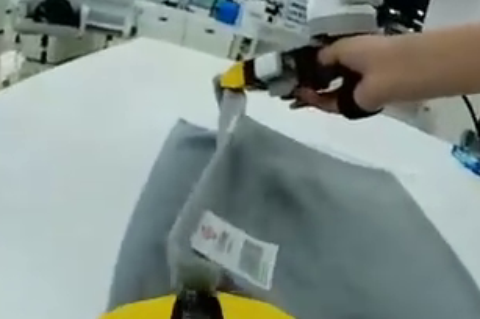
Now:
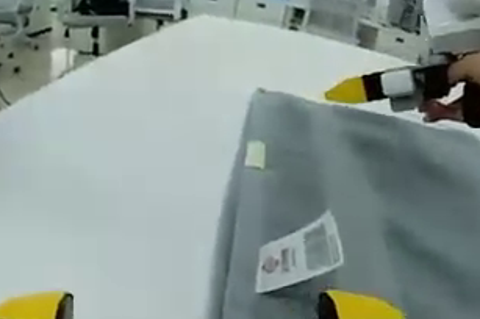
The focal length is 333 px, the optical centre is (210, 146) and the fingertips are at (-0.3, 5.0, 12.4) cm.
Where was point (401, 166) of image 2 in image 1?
[306, 192]
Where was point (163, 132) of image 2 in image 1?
[88, 152]
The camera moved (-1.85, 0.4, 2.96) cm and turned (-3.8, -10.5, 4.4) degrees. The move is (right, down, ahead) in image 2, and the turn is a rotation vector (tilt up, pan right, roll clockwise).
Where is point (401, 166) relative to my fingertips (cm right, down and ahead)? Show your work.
Match in image 1: (306, 192)
Lens distortion: too large to triangulate
Estimated depth ≈ 29.5 cm
Right of the camera ≈ 19.2 cm
Down from the camera ≈ 2.1 cm
Offset = (right, down, depth) - fingertips = (19.2, 2.1, 29.5) - (-0.3, 5.0, 12.4) = (19.5, -2.9, 17.1) cm
Would the fingertips close on that exact spot? no
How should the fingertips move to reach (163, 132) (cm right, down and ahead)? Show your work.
Match in image 1: (88, 152)
Lens distortion: too large to triangulate
Estimated depth ≈ 29.4 cm
Right of the camera = (x - centre x) · depth / focal length = (163 - 210) · 29.4 / 333 = -4.1 cm
Down from the camera = (y - centre y) · depth / focal length = (132 - 146) · 29.4 / 333 = -1.2 cm
Offset = (right, down, depth) - fingertips = (-4.1, -1.2, 29.4) - (-0.3, 5.0, 12.4) = (-3.8, -6.2, 17.0) cm
Would the fingertips close on that exact spot? no
